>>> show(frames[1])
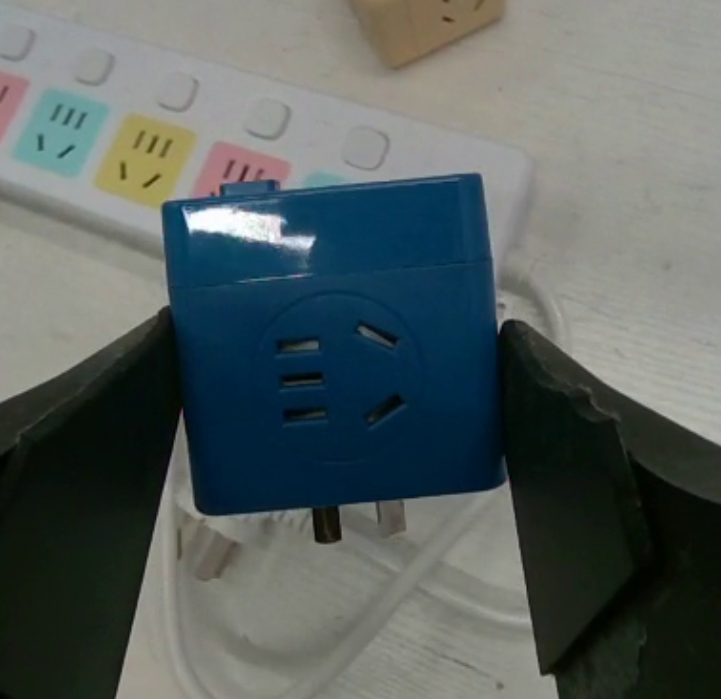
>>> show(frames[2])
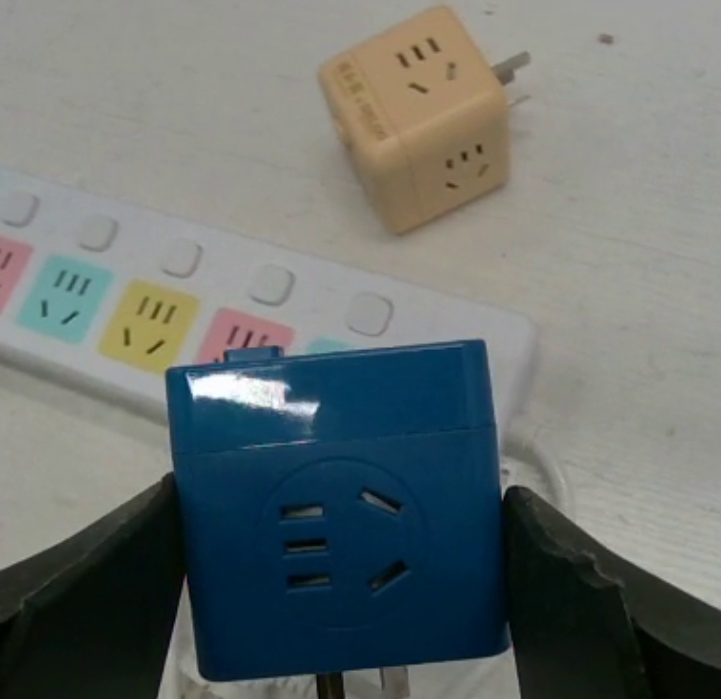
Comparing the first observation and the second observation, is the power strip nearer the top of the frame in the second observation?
no
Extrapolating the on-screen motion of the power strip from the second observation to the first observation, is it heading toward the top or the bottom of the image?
the top
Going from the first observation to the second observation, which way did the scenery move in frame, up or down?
down
